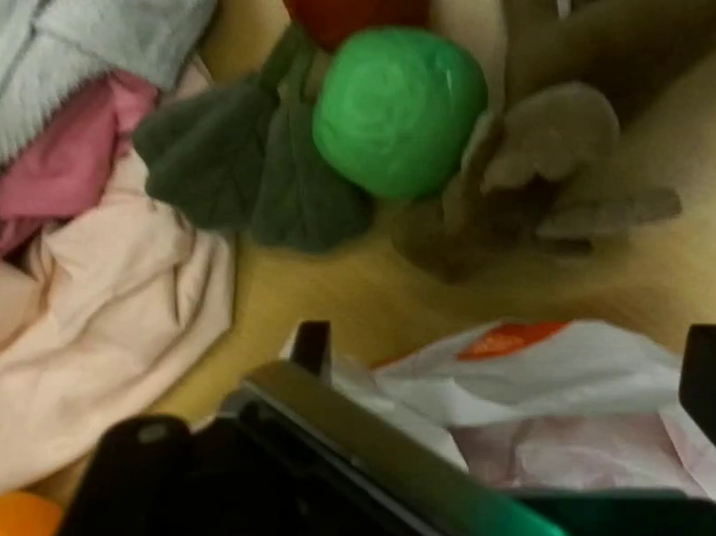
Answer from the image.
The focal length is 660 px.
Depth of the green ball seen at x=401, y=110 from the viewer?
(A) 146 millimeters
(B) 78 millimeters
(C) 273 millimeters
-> C
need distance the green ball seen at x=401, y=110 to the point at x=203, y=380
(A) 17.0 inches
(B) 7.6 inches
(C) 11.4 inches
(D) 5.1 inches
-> B
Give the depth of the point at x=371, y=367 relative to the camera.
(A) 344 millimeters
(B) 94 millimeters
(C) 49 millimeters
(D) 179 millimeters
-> A
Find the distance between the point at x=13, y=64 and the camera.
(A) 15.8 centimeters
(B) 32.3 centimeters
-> B
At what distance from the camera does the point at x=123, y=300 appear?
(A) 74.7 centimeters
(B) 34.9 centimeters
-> B
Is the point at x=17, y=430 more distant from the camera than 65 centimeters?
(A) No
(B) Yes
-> A
